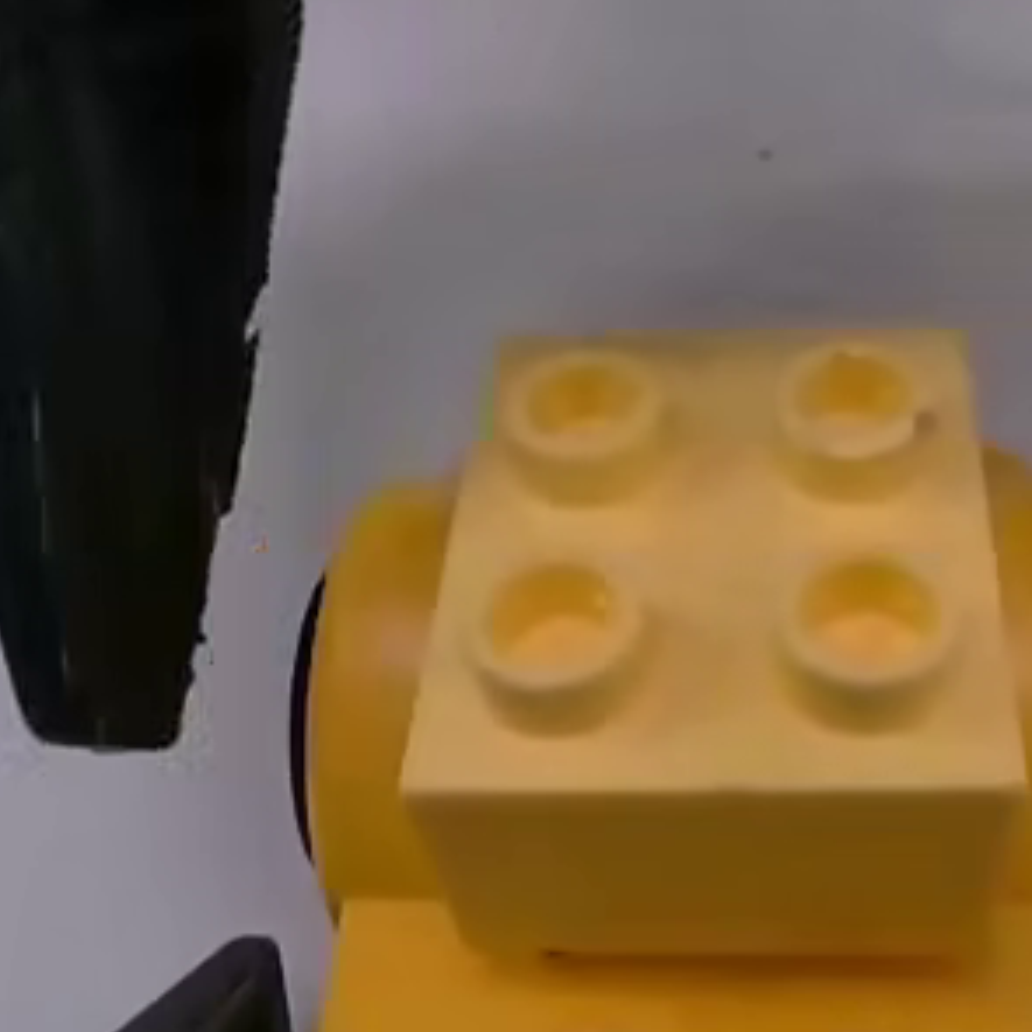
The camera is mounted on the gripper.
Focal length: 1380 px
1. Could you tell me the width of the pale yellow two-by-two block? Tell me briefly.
I'd estimate 30 mm.
